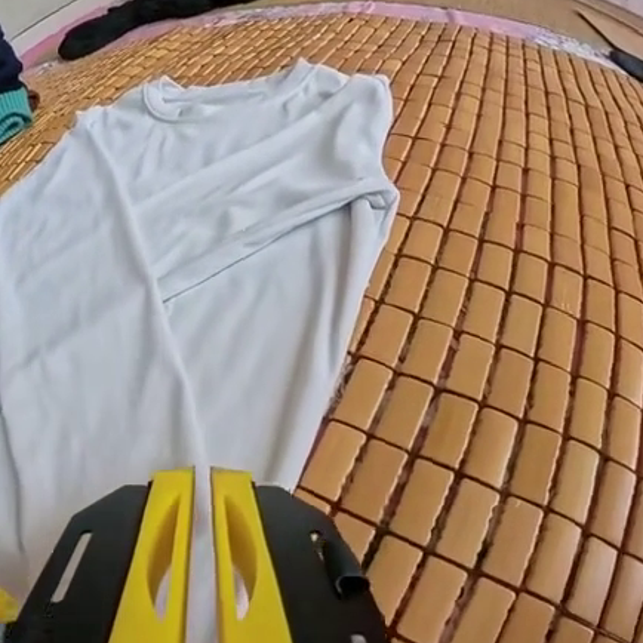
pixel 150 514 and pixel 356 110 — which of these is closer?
pixel 150 514

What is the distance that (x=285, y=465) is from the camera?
0.590 feet

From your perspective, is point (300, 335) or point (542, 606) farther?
point (300, 335)

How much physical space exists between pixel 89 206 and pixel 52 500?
0.275 metres

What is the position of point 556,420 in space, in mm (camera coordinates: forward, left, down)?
(192, -118, 38)

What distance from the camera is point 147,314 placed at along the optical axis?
0.242 meters

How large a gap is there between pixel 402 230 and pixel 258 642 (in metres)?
0.254

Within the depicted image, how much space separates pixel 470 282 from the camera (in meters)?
0.248

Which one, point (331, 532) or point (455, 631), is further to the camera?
point (455, 631)

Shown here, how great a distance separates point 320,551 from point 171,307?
0.650 feet

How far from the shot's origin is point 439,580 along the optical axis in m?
0.151

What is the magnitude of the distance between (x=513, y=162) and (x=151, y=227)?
0.286 meters

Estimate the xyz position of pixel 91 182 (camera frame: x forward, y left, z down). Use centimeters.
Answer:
(37.7, 21.4, -15.4)

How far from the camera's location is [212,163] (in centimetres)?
35.3

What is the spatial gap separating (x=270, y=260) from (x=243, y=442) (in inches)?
4.59

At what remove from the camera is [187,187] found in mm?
334

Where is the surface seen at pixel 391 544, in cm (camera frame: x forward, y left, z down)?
(16.1, -3.4, 9.1)

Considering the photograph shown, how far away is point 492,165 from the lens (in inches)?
12.82

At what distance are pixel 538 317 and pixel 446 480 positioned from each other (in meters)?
0.112

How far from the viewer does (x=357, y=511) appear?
0.559ft

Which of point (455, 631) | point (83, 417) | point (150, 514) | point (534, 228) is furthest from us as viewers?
point (534, 228)

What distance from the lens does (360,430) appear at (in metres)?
0.195

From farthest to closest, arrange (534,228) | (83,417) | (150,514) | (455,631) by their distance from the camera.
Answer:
(534,228) → (83,417) → (455,631) → (150,514)
